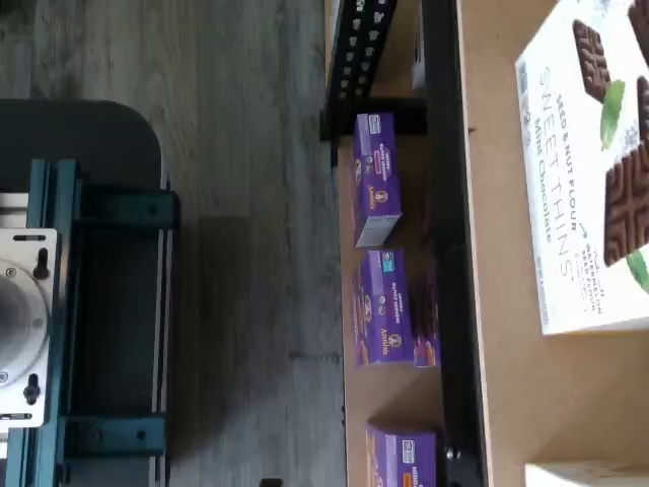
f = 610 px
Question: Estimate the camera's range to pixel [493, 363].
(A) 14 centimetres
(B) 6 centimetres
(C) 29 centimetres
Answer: C

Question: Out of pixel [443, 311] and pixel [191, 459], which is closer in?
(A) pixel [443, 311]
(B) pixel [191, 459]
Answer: A

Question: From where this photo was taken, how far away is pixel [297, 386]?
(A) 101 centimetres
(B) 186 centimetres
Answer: A

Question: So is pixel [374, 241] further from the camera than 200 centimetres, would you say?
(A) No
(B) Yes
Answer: A

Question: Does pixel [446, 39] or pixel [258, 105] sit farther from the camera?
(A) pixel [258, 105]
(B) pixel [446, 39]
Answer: A

